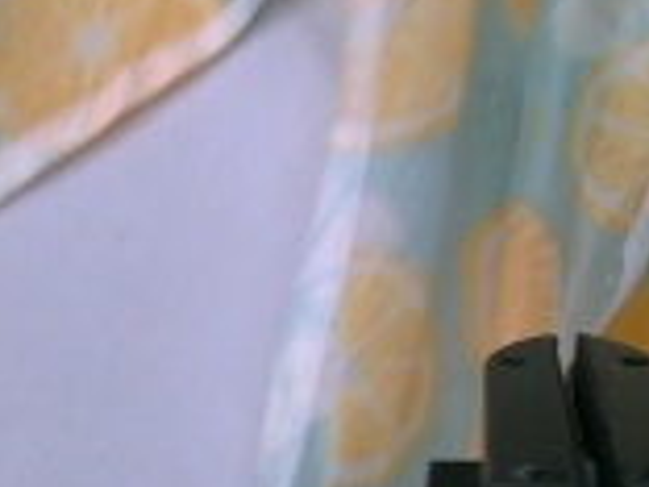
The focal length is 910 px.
What distance is the surface at 526,260 from the camera at?
Answer:
5.6 inches
How long would a straight line from the surface at 52,422 to the surface at 617,380 be?
Answer:
4.0 inches
Which one's nearer, the surface at 617,380 or the surface at 438,218?
Answer:
The surface at 617,380
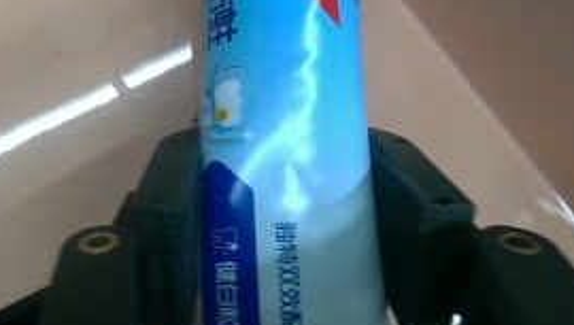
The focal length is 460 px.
What distance is the surface at 283,275 from the camera at?
Answer:
3.2 inches
How long would a straight line from the surface at 217,32 to the surface at 92,196 be?
Answer:
2.2 inches
Which one's nearer, the surface at 92,196 or the surface at 351,35?
Answer:
The surface at 351,35
